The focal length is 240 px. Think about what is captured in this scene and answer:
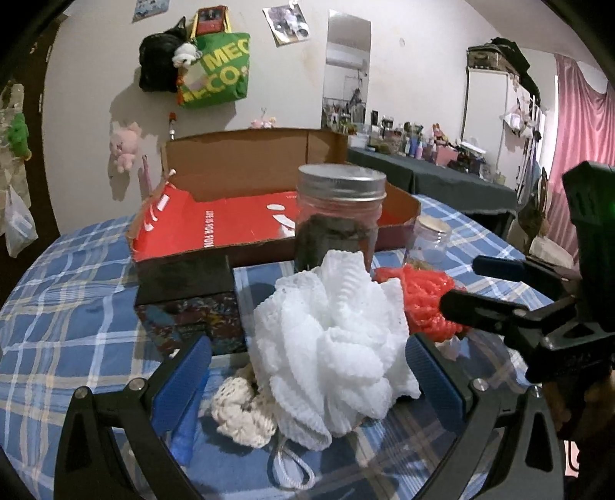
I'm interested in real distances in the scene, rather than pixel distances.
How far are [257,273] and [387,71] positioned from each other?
5.222ft

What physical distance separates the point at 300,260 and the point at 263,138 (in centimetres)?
34.6

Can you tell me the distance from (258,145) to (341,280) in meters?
0.39

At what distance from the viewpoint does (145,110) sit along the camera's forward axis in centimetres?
77.5

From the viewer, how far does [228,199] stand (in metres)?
0.44

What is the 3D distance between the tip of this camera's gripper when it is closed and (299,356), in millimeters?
35

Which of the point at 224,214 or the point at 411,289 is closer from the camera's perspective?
the point at 411,289

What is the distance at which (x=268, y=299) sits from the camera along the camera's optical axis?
0.12 meters

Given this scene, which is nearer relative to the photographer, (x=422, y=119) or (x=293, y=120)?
(x=293, y=120)

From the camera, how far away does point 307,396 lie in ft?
0.30

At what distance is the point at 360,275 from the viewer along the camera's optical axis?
0.368 feet

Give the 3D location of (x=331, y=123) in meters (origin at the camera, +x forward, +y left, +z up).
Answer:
(1.186, -0.138, 0.836)

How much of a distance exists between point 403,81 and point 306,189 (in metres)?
1.67

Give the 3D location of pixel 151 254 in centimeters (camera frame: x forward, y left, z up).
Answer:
(22.6, 17.8, 1.5)

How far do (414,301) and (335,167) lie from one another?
0.336ft

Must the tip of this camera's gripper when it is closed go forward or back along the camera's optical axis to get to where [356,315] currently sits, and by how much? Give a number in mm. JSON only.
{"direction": "back", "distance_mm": 27}

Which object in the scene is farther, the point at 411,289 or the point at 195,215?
the point at 195,215

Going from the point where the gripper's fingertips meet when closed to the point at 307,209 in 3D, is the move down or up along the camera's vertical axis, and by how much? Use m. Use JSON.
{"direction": "up", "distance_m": 0.069}

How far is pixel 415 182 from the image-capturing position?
2.533 ft

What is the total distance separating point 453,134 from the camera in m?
1.46

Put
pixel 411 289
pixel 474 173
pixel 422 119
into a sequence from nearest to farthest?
pixel 411 289
pixel 474 173
pixel 422 119

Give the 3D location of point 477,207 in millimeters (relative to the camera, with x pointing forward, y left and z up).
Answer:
(994, -902, 317)

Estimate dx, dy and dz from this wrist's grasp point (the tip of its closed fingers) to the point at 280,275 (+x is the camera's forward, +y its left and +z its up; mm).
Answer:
(106, 28, 26)

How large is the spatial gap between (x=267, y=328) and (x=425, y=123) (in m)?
1.86

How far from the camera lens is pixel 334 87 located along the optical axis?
10.836 ft

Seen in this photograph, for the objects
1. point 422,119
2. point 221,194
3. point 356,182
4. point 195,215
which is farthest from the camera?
point 422,119

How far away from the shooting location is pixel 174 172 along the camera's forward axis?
346 millimetres
